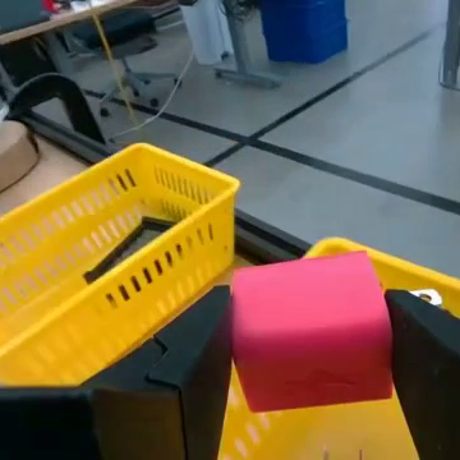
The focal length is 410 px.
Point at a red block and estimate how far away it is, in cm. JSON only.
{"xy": [311, 314], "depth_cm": 10.1}
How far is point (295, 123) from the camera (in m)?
2.38
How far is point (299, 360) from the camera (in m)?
0.10
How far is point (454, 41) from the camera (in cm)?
225.4
